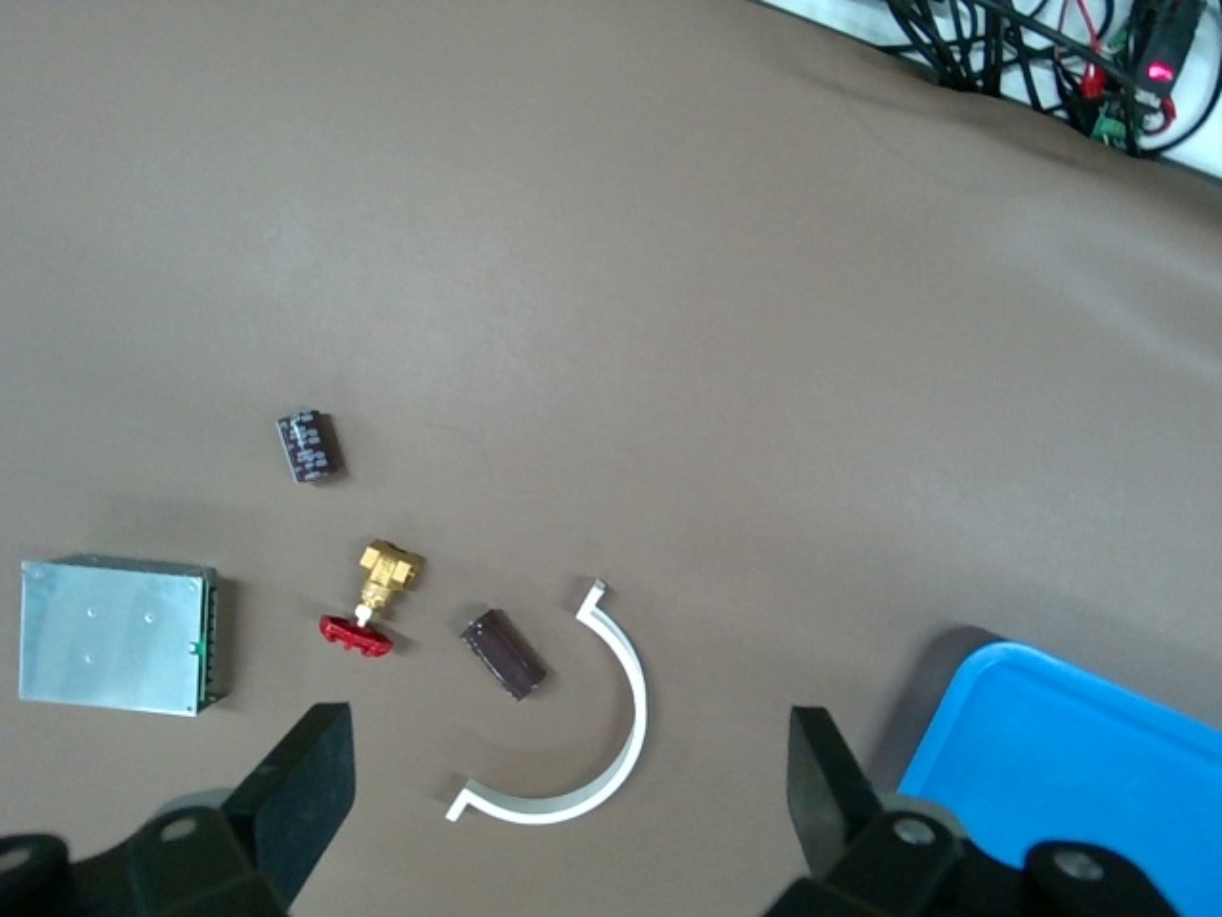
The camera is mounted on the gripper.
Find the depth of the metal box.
50.8 centimetres
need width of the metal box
13.4 centimetres
